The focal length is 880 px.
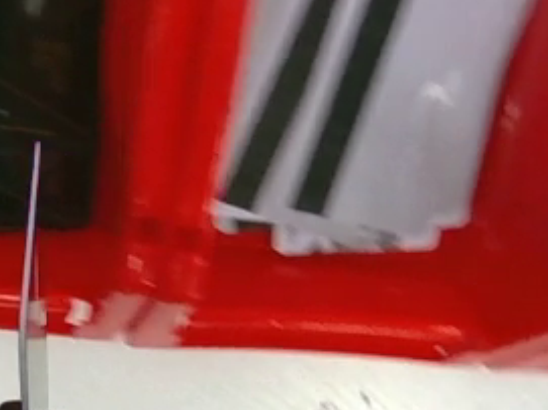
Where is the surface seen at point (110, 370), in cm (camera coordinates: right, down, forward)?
(-6.0, 6.1, 31.6)

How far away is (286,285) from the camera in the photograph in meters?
0.283

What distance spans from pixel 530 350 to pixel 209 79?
0.135 m

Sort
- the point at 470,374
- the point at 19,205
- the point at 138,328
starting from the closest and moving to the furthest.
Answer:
the point at 138,328 < the point at 19,205 < the point at 470,374

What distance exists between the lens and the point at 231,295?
0.273 m

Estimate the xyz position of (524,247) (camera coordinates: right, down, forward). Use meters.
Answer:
(0.071, 0.014, 0.280)

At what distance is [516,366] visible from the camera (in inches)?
11.67

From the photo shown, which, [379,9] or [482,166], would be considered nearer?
[379,9]

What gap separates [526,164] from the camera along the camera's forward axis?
28.4 centimetres

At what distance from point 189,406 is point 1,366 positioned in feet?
0.241

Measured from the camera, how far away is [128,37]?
0.221 meters

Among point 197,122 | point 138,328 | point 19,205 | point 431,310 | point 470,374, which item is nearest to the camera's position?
point 197,122

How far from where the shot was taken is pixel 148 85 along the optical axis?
0.670ft

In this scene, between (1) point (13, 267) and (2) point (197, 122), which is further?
(1) point (13, 267)

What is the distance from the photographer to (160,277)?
0.220 meters

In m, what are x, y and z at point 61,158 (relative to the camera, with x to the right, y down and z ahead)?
(-0.064, -0.015, 0.264)

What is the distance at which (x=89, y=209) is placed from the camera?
10.65 inches

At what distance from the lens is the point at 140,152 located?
0.686 ft

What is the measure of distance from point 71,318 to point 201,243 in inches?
2.45

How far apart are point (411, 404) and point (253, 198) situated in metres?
0.119

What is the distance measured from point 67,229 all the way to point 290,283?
0.072 m

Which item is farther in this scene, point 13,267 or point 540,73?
point 540,73

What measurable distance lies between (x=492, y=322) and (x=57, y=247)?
0.135 metres
